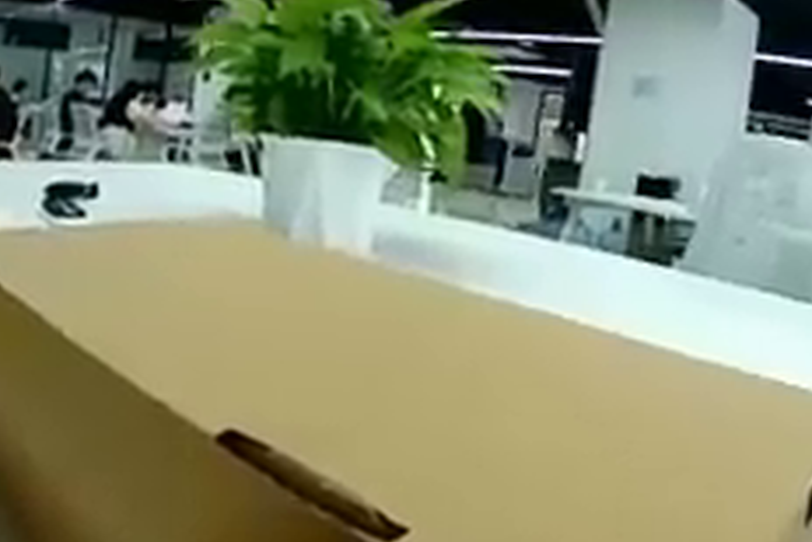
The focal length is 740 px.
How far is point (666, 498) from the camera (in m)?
0.109
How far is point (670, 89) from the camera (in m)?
4.737
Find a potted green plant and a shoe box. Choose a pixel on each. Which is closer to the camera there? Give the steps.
Potted green plant: pixel (341, 120), depth ≈ 78.9 cm
Shoe box: pixel (428, 540), depth ≈ 9.3 cm
Compare the depths: 9.3 < 78.9
Closer to the camera: shoe box
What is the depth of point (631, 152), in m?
4.877
